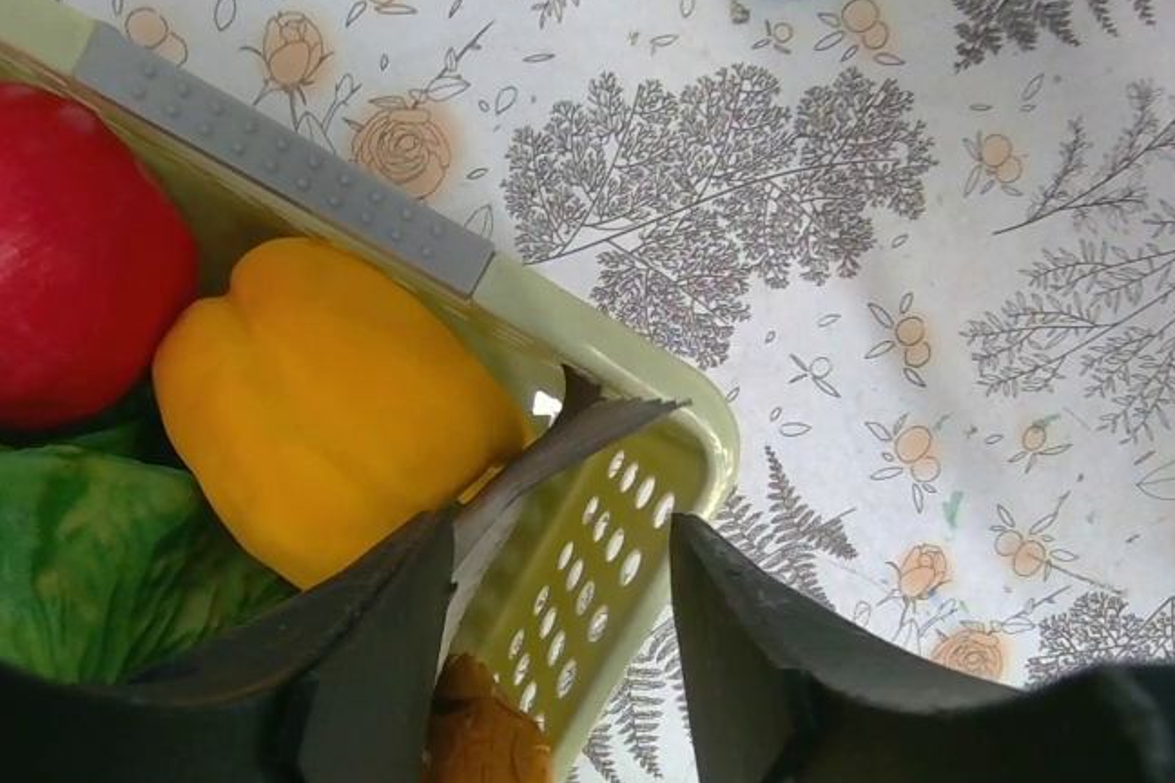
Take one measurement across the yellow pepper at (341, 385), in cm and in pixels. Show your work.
True size ≈ 6.2 cm
Opposite edges: (205, 494), (432, 313)
Size in pixels = √((432 - 205)² + (494 - 313)²) = 290 px
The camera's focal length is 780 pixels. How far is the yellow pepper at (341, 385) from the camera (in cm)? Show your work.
Distance = focal length × true size / size in pixels = 780 × 6.2 / 290 = 16.7 cm
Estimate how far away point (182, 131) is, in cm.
13.8
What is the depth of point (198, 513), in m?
0.184
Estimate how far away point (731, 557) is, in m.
0.118
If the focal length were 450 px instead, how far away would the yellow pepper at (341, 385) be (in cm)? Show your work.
Distance = focal length × true size / size in pixels = 450 × 6.2 / 290 = 9.6 cm
